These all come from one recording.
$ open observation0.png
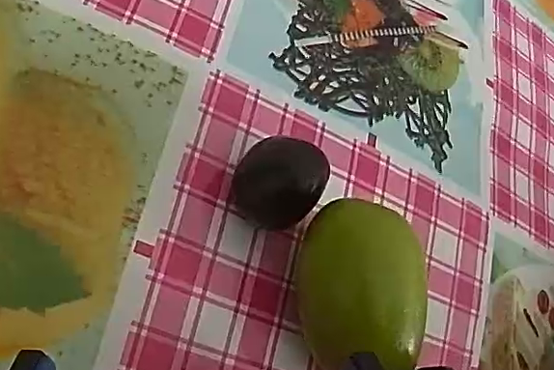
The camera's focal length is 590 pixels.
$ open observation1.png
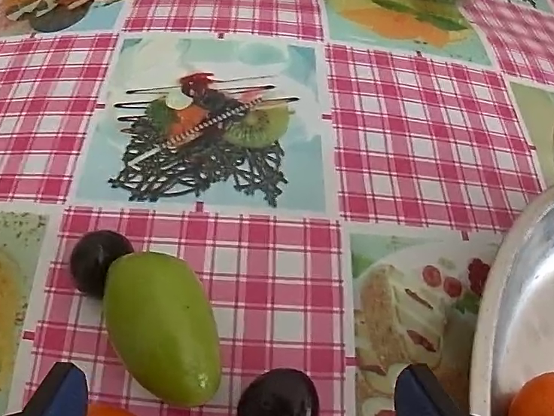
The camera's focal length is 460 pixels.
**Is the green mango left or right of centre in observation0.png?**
right

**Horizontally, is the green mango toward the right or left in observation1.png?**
left

